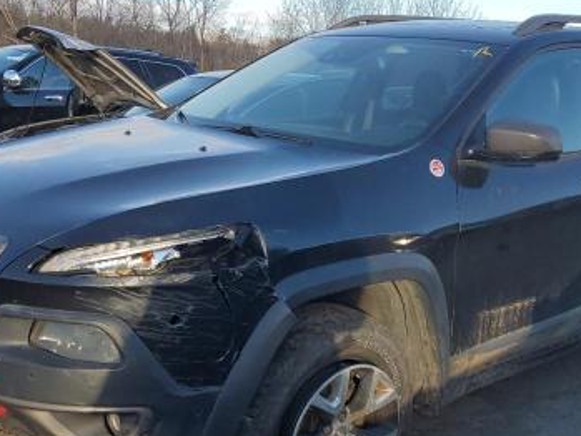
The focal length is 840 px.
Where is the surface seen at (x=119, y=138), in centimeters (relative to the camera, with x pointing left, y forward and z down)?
(70, 355, -32)

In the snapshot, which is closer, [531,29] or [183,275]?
[183,275]

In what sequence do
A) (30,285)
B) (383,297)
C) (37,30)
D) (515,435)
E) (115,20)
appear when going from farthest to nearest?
(115,20)
(37,30)
(515,435)
(383,297)
(30,285)

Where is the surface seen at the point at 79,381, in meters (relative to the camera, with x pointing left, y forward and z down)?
(0.61, 2.48, 0.48)

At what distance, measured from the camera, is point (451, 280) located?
3269 millimetres

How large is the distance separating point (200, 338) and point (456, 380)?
1.32 metres

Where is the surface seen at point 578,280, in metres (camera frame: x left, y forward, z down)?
(-1.36, 3.89, 0.29)

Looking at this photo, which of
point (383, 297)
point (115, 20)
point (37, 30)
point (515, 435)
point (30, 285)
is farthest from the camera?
point (115, 20)

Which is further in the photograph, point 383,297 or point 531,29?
point 531,29

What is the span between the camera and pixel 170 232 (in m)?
2.58

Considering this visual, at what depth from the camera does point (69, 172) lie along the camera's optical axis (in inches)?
118

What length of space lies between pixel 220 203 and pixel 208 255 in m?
0.19

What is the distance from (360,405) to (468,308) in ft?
2.03

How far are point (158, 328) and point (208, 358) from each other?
0.19m

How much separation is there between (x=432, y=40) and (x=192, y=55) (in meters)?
34.6

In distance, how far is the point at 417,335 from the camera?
3.27 metres

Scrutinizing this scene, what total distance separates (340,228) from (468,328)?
2.80ft

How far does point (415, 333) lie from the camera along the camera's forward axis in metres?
3.27

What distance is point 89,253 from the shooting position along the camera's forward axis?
254cm

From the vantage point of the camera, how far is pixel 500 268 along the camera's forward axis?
3.46m

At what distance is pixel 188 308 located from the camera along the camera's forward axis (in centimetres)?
255

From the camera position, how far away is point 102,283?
2500 mm

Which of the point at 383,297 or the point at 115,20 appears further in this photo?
the point at 115,20
